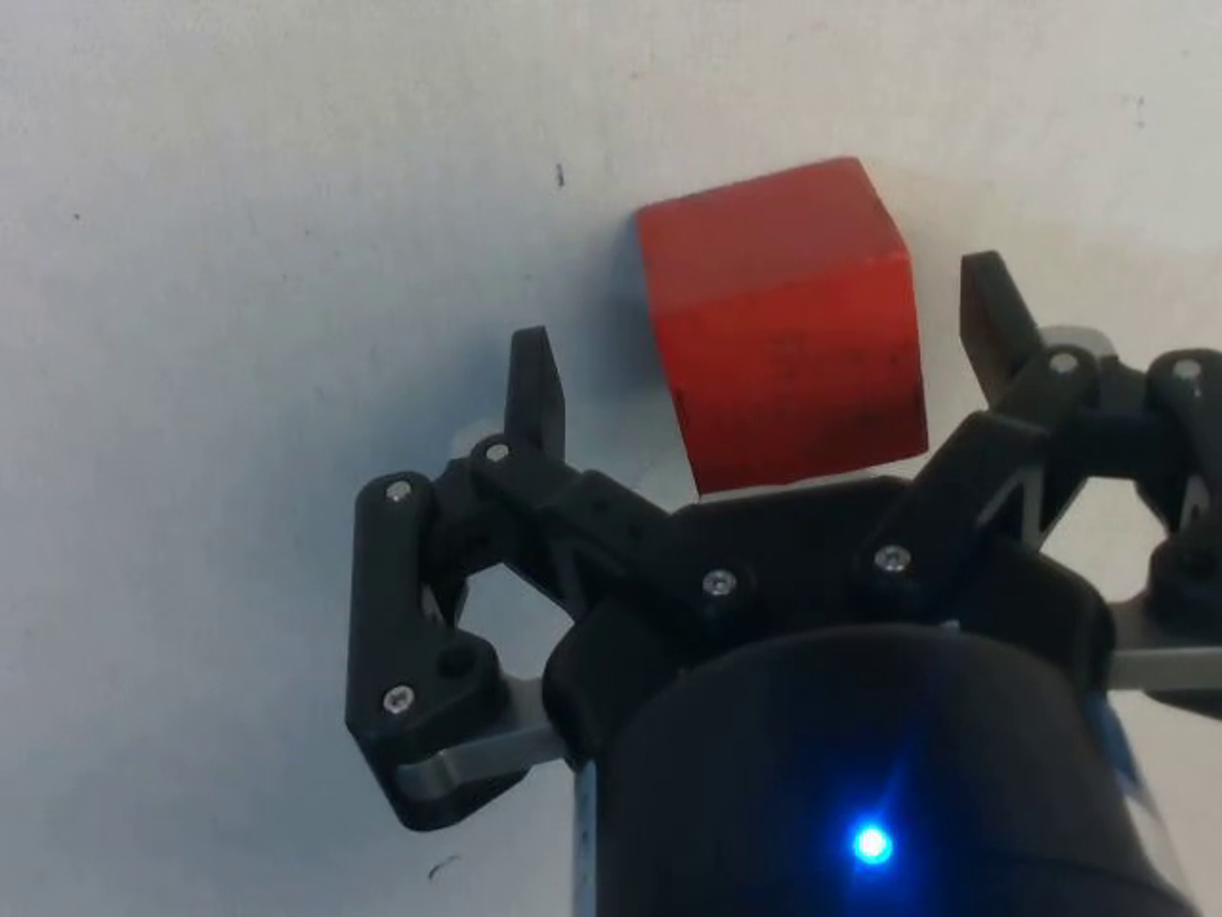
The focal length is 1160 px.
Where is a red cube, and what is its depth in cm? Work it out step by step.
Pixel: (783, 310)
Edges: (663, 359), (913, 297)
Size in pixels = √((913 − 663)² + (359 − 297)²) = 258 px
True size ≈ 4.9 cm
Depth = focal length × true size / size in pixels = 1160 × 4.9 / 258 = 22.0 cm
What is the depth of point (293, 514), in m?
0.307
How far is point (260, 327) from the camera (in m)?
0.274
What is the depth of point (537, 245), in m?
0.266
